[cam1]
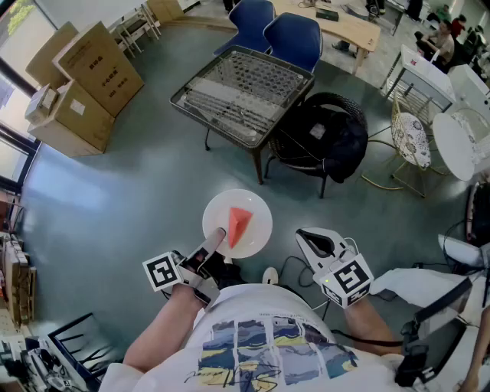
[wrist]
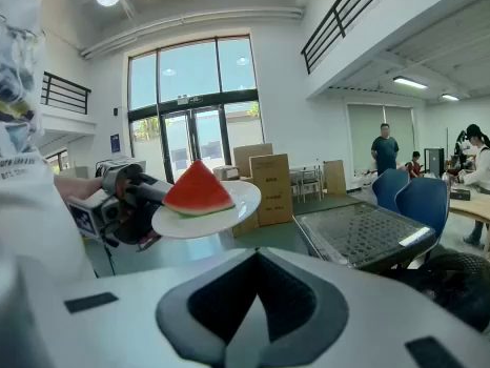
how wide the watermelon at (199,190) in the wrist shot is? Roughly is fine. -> 62 mm
